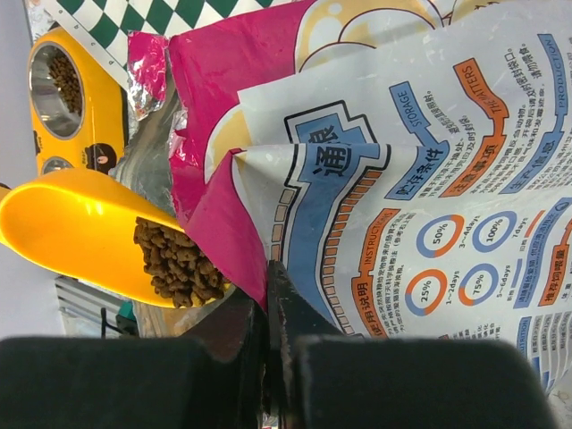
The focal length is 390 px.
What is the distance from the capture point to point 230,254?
114 millimetres

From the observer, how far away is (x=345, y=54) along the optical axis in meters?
0.168

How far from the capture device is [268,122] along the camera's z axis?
156 millimetres

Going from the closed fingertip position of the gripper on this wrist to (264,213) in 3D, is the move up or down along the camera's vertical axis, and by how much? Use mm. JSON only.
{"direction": "up", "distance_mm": 20}

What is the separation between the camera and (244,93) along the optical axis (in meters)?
0.154

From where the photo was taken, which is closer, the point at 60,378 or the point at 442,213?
the point at 60,378

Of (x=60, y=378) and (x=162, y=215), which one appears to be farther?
(x=162, y=215)

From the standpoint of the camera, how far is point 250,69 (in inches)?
6.31

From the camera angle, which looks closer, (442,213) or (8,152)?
(442,213)

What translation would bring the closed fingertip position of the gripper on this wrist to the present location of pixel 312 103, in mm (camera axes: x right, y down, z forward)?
(18, -66, 13)

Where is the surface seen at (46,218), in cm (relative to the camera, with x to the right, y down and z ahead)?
(-12.3, 0.2, 19.1)

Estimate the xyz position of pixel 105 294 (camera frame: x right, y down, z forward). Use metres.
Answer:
(-0.349, 0.155, 0.729)

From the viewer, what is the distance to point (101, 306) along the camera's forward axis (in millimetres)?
750

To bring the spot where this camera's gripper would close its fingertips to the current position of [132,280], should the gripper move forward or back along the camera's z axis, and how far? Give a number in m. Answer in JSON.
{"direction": "forward", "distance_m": 0.050}

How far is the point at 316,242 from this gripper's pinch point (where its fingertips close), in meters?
0.028

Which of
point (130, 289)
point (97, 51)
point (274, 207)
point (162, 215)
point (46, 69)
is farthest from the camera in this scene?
point (46, 69)

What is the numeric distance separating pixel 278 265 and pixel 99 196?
3.87 inches

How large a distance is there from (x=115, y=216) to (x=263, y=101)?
9.4 centimetres

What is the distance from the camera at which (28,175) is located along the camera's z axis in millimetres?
734

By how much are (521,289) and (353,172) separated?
5.76 inches

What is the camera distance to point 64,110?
60.1 cm

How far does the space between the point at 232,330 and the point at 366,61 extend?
0.136 meters

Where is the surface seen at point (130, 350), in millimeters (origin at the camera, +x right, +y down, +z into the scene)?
(-13, 12, 32)

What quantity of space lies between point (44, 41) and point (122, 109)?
14.7 cm

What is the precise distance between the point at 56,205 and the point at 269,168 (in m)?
0.117

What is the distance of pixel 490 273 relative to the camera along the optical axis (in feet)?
0.718

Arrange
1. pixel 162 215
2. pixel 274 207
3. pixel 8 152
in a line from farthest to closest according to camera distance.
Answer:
1. pixel 8 152
2. pixel 162 215
3. pixel 274 207
